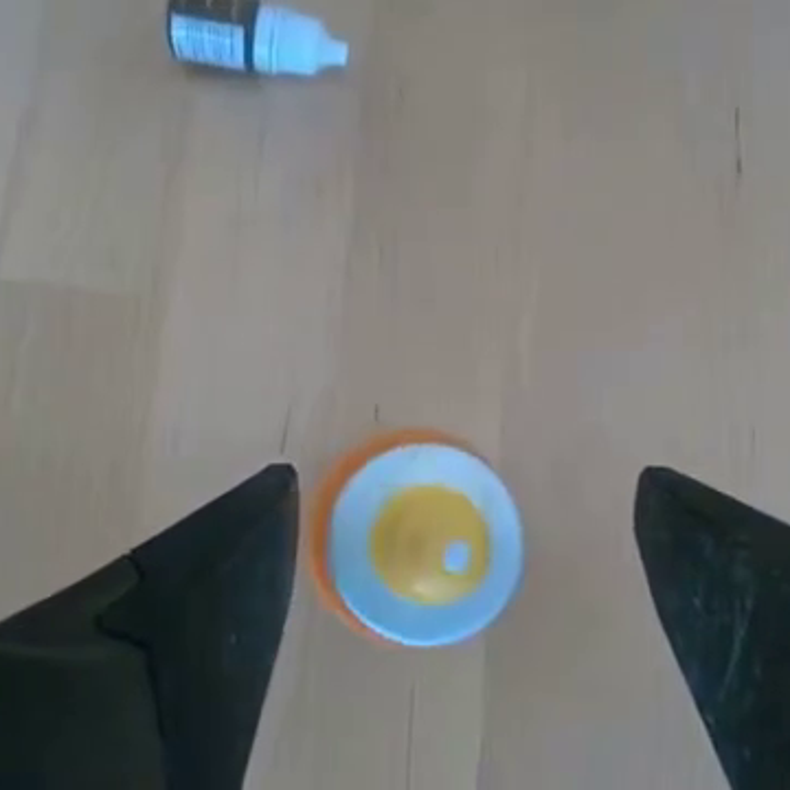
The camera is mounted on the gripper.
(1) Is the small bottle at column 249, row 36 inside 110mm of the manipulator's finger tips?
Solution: no
